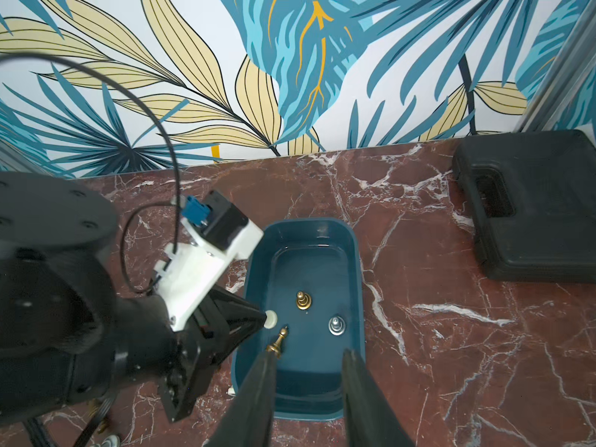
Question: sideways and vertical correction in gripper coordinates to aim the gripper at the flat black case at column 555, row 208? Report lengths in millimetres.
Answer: 344 mm to the right and 55 mm down

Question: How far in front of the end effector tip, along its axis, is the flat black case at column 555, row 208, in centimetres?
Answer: 25.9 cm

